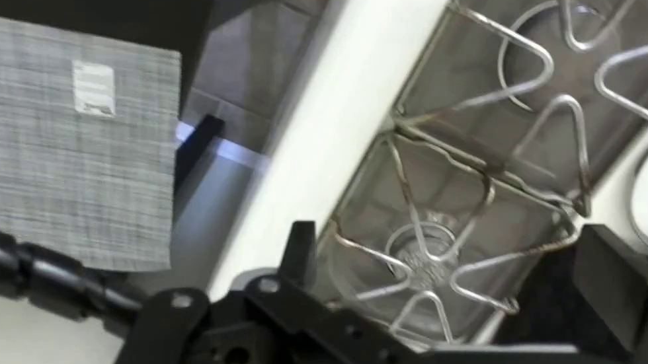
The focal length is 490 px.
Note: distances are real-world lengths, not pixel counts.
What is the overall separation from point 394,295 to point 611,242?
1.285 ft

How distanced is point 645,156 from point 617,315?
0.373 metres

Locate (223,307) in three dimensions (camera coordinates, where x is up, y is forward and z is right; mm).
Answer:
(-30, 117, -24)

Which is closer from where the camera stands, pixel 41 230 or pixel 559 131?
pixel 559 131

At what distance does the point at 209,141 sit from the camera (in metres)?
1.289

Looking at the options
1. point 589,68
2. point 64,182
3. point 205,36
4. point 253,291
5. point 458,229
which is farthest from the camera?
point 64,182

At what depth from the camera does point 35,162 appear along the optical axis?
2.131 ft

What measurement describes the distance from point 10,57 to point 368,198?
1.492 ft

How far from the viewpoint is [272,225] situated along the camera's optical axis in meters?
0.480

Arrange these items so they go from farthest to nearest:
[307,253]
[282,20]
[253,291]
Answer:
1. [282,20]
2. [307,253]
3. [253,291]

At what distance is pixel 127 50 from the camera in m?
0.585

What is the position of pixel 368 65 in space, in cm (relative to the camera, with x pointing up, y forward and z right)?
(9.9, 40.9, 3.8)

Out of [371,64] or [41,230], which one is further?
[41,230]

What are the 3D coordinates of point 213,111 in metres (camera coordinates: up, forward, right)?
(0.209, 1.462, -0.326)

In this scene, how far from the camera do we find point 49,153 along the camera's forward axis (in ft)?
2.114

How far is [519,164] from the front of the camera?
17.80 inches

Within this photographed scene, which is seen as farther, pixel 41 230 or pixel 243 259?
pixel 41 230

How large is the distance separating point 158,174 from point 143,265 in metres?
0.155

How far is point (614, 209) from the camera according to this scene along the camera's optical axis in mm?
456

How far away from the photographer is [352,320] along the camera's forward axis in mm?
95

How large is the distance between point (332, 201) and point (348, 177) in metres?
0.030

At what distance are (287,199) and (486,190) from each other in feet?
0.631

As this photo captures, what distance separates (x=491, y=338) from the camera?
532mm
